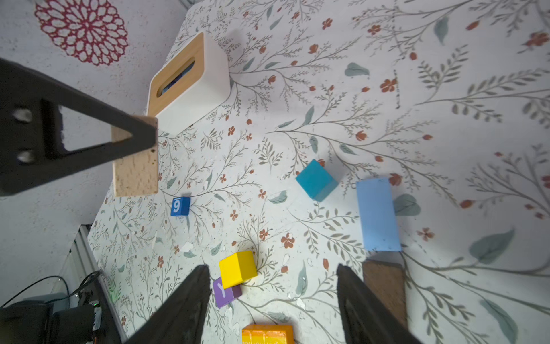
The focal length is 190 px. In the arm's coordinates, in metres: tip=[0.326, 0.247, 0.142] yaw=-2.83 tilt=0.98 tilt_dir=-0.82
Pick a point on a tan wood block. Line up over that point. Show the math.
Tan wood block: at (136, 167)
Where the gripper would land: (338, 262)
Offset right in the picture ≈ -0.108 m
Offset up in the picture ≈ 0.068 m
Picture right, in the arm's axes = (cos(yaw), sin(yaw)) = (cos(-2.83), sin(-2.83)) = (-0.952, -0.307)
Picture up, in the arm's axes = (-sin(yaw), cos(yaw)) = (0.307, -0.952)
Move = offset right · picture right + offset up · picture up = -0.108 · (-0.952, -0.307) + 0.068 · (0.307, -0.952) = (0.124, -0.032) m
New position = tip + move = (0.326, 0.247) + (0.124, -0.032) = (0.450, 0.215) m
Distance to move = √(0.124² + (-0.032)²) = 0.128 m
Lined up before the move (within 0.02 m)? 0.128 ≥ 0.02, so no
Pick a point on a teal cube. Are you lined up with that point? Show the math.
Teal cube: at (318, 183)
Where the gripper would land: (338, 262)
Offset right in the picture ≈ -0.004 m
Offset up in the picture ≈ 0.070 m
Picture right, in the arm's axes = (cos(yaw), sin(yaw)) = (cos(-2.83), sin(-2.83)) = (-0.952, -0.307)
Picture up, in the arm's axes = (-sin(yaw), cos(yaw)) = (0.307, -0.952)
Move = offset right · picture right + offset up · picture up = -0.004 · (-0.952, -0.307) + 0.070 · (0.307, -0.952) = (0.025, -0.065) m
New position = tip + move = (0.326, 0.247) + (0.025, -0.065) = (0.351, 0.182) m
Distance to move = √(0.025² + (-0.065)²) = 0.070 m
Lined up (within 0.02 m)? 0.070 ≥ 0.02, so no
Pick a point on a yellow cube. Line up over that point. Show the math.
Yellow cube: at (237, 267)
Where the gripper would land: (338, 262)
Offset right in the picture ≈ -0.106 m
Offset up in the picture ≈ -0.005 m
Picture right, in the arm's axes = (cos(yaw), sin(yaw)) = (cos(-2.83), sin(-2.83)) = (-0.952, -0.307)
Picture up, in the arm's axes = (-sin(yaw), cos(yaw)) = (0.307, -0.952)
Move = offset right · picture right + offset up · picture up = -0.106 · (-0.952, -0.307) + (-0.005) · (0.307, -0.952) = (0.099, 0.037) m
New position = tip + move = (0.326, 0.247) + (0.099, 0.037) = (0.425, 0.284) m
Distance to move = √(0.099² + 0.037²) = 0.106 m
Lined up before the move (within 0.02 m)? 0.106 ≥ 0.02, so no
